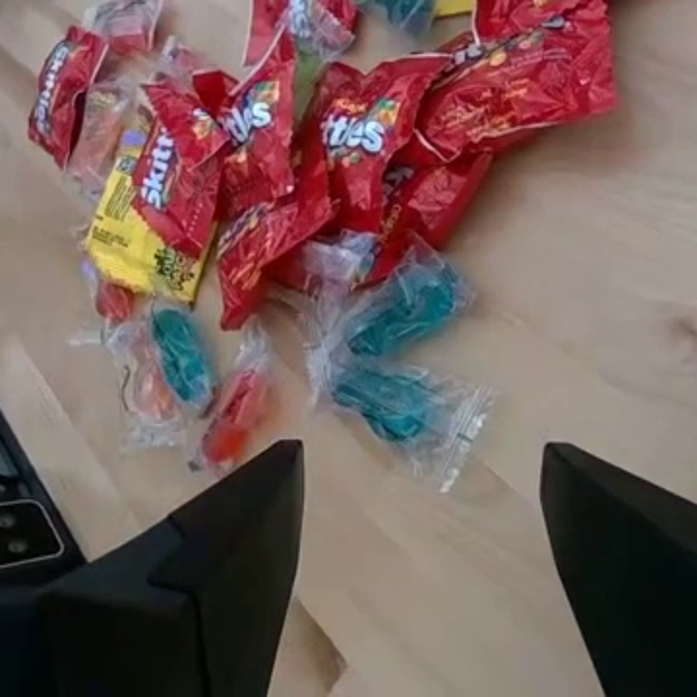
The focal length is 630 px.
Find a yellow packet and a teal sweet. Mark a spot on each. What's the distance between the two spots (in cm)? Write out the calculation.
Yellow packet: at (134, 258), depth ≈ 31.8 cm
Teal sweet: at (184, 359), depth ≈ 29.1 cm
Gap in the image plane ≈ 6.1 cm
Depth gap = 31.8 - 29.1 = 2.7 cm
Total distance = √(gap in the image plane² + depth gap²) = √(6.1² + 2.7²) = 6.7 cm
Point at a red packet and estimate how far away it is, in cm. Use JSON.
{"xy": [74, 60], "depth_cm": 37.5}
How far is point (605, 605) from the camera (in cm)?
8.4
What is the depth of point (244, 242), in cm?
26.2
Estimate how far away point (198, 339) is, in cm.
29.6
